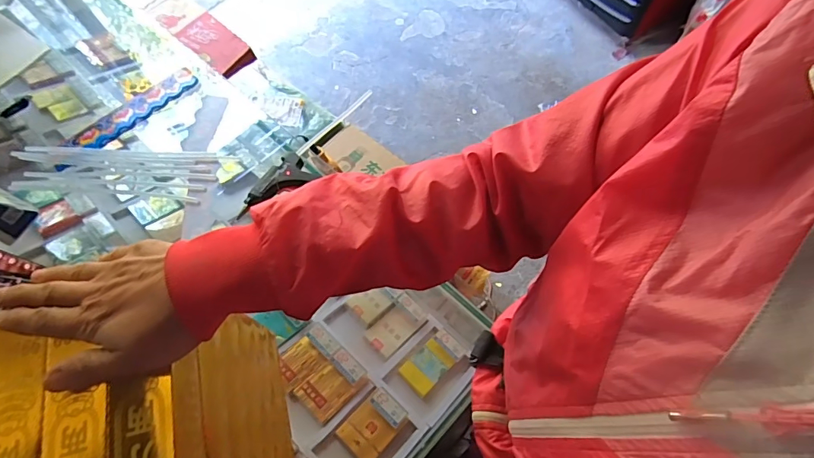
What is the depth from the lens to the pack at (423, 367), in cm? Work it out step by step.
Edge pixels: (408, 384), (446, 348)
Actual span across the line of sight ≈ 8.6 cm
Span in pixels = √((446 − 408)² + (384 − 348)²) = 52 px
Focal length ≈ 440 px
Distance = focal length × actual span ÷ span in pixels = 440 × 8.6 ÷ 52 = 72.8 cm
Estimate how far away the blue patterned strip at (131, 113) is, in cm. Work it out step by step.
Edge pixels: (79, 146), (193, 74)
Actual span across the line of sight ≈ 21.3 cm
Span in pixels = √((193 − 79)² + (146 − 74)²) = 135 px
Distance = focal length × actual span ÷ span in pixels = 440 × 21.3 ÷ 135 = 69.4 cm
